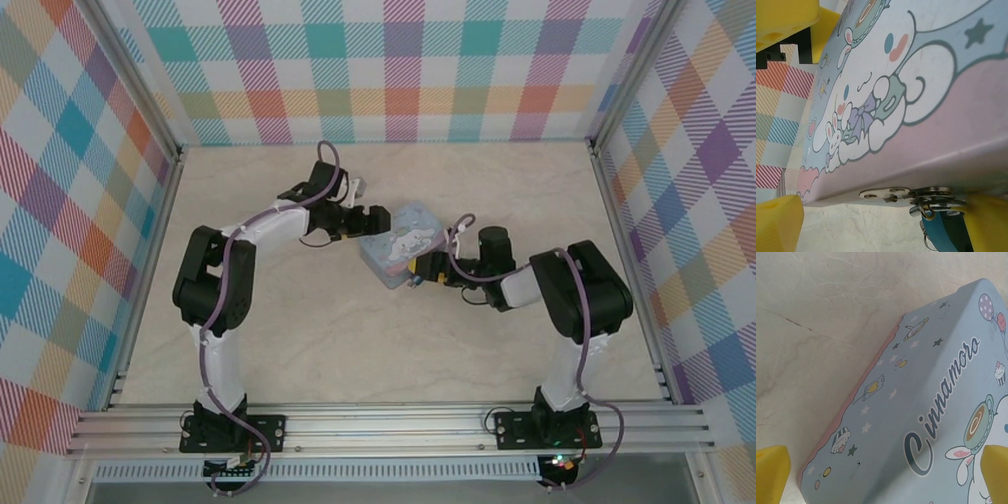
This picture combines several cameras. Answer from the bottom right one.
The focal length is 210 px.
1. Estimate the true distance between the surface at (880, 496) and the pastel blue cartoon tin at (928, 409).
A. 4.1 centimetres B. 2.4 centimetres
A. 4.1 centimetres
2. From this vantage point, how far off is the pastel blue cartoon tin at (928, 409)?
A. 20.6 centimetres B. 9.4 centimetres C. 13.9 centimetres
B. 9.4 centimetres
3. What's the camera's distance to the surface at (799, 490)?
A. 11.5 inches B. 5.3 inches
B. 5.3 inches
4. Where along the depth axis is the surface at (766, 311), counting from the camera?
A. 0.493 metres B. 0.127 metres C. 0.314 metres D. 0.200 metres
B. 0.127 metres
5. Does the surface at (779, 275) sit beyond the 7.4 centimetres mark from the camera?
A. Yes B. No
A. Yes
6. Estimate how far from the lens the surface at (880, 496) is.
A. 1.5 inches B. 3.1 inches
B. 3.1 inches
